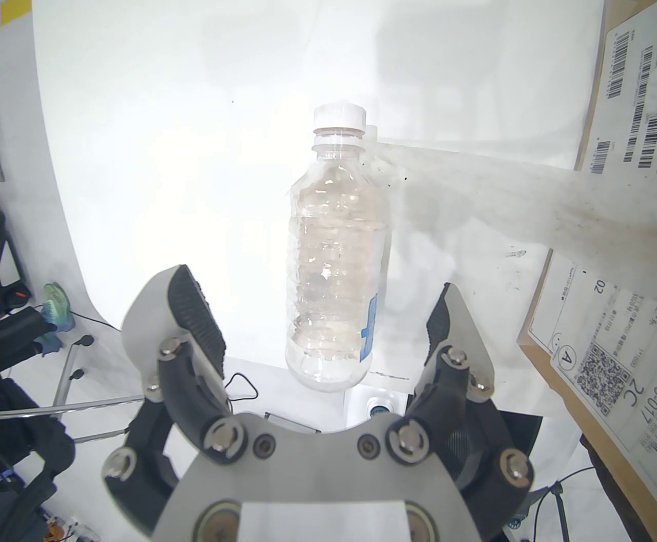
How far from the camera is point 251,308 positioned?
0.237m

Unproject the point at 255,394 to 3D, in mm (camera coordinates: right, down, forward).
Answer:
(-294, 562, 1113)

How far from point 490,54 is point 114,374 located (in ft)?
6.359

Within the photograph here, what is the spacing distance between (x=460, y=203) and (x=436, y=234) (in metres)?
0.026

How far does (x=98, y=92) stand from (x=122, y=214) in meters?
0.107

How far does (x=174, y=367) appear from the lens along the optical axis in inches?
2.95

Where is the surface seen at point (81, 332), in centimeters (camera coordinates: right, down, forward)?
(-134.8, 33.8, 130.8)

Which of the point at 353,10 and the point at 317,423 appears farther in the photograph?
the point at 317,423

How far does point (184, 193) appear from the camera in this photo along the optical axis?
0.210 meters

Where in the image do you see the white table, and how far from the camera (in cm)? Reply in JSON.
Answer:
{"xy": [154, 153], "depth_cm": 20.3}

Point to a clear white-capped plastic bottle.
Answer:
(336, 246)

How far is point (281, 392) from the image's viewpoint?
3.530ft

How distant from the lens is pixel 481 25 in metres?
0.129

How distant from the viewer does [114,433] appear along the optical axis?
154.5 centimetres

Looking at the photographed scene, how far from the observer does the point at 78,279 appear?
1.158 meters

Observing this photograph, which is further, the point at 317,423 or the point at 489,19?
the point at 317,423

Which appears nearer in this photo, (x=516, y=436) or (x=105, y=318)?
(x=105, y=318)

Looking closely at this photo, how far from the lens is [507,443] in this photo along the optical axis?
69 mm

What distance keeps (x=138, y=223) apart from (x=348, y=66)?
8.94 inches
